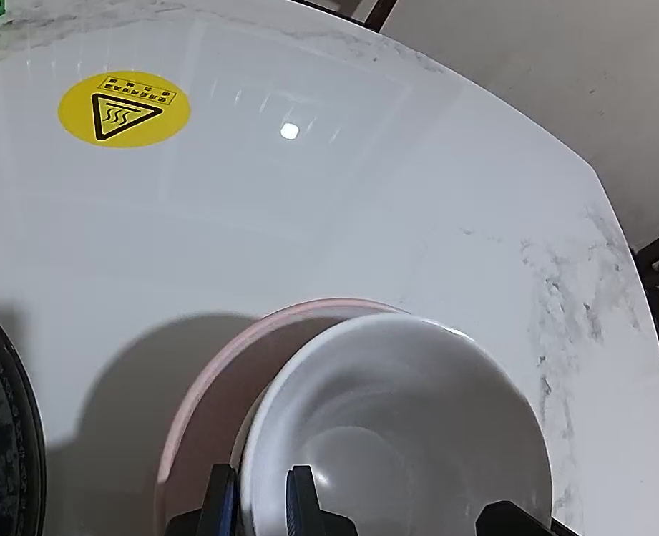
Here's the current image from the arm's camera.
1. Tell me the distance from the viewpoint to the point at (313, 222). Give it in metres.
0.294 m from the camera.
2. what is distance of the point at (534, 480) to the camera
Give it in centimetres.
Around 13.3 cm.
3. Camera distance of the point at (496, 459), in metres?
Its depth is about 0.148 m.
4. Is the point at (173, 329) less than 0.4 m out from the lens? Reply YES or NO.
YES
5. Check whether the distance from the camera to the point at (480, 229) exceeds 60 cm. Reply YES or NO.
NO
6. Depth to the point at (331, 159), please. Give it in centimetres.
Approximately 34.1 cm.
